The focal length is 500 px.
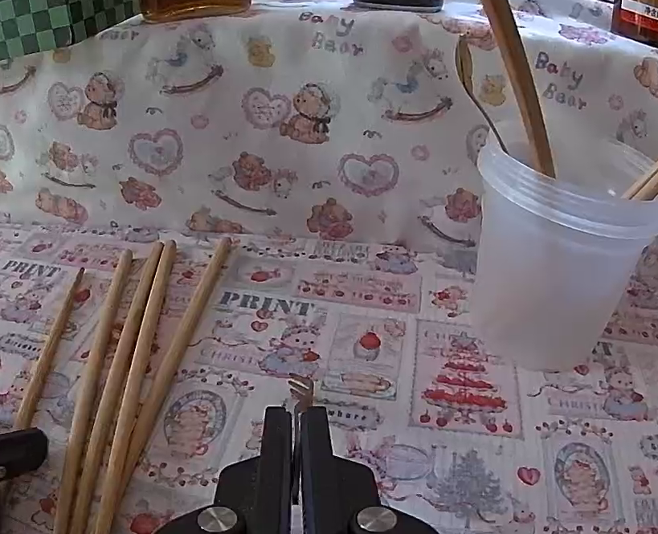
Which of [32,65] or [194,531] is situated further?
[32,65]

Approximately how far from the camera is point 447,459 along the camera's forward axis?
19.4 cm

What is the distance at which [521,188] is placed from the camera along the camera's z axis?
19.2 centimetres

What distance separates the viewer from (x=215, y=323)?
0.861 feet

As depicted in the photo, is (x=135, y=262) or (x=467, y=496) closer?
(x=467, y=496)

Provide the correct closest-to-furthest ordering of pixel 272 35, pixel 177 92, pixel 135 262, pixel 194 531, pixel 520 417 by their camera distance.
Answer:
pixel 194 531 < pixel 520 417 < pixel 272 35 < pixel 177 92 < pixel 135 262

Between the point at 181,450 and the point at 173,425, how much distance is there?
14 mm

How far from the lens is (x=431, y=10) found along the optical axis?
0.265 m

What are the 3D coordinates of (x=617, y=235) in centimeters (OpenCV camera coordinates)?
(11.7, -1.4, 17.6)

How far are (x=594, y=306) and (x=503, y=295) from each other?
47 mm

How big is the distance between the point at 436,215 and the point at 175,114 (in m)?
0.174

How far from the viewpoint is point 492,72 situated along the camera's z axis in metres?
0.251

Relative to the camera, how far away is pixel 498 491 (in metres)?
0.180

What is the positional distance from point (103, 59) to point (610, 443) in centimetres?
35.2

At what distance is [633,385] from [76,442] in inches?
11.04

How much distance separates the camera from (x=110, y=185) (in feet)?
1.033

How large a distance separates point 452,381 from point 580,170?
0.443 feet

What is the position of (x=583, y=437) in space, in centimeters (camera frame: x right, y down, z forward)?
(12.2, 7.8, 20.1)

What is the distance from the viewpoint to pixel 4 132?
0.941 ft

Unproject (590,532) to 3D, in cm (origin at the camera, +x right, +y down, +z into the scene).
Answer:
(10.9, 10.6, 16.0)

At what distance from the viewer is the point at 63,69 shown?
26.7cm

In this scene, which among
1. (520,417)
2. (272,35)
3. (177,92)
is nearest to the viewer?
(520,417)

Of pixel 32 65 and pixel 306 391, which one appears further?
pixel 32 65
